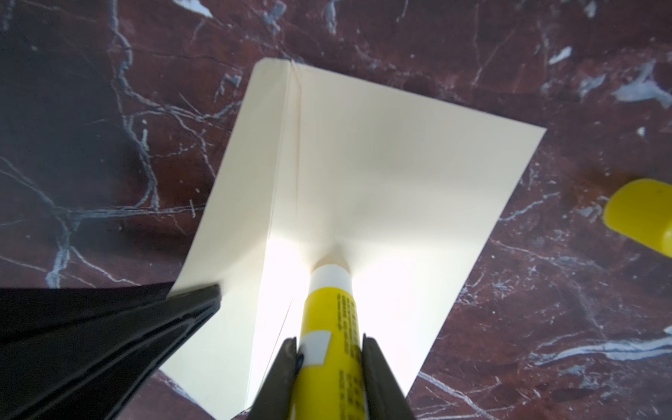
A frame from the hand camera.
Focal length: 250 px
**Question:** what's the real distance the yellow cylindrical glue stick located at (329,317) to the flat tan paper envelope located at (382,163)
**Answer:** 6.6 centimeters.

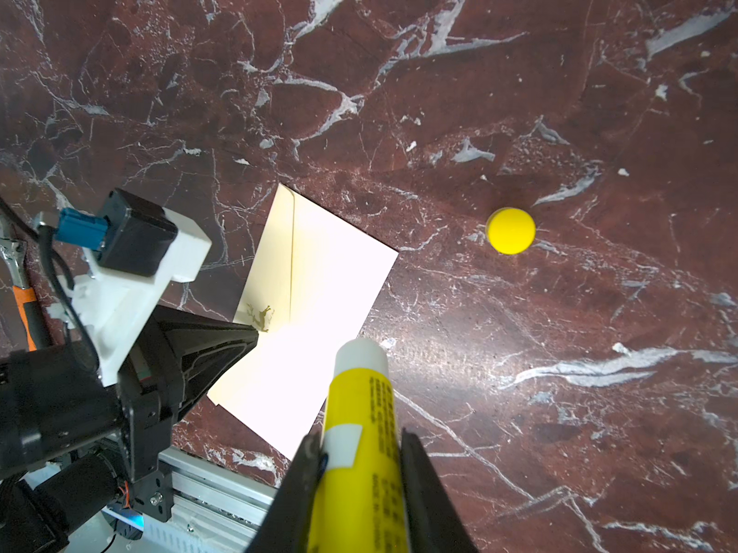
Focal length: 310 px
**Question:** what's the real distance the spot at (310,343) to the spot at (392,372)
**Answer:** 7.4 centimeters.

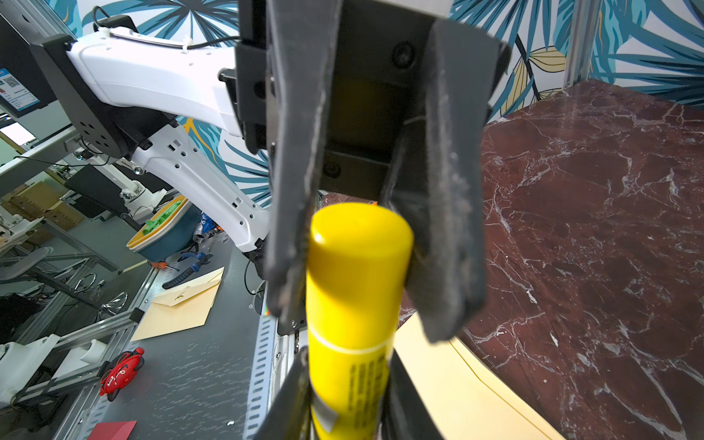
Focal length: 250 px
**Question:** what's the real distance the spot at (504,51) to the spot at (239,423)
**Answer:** 50.2 centimeters.

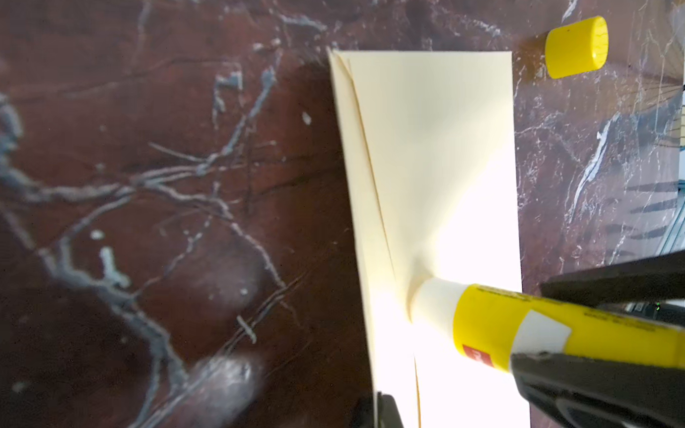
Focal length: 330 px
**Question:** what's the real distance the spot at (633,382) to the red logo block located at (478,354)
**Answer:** 4.5 centimeters.

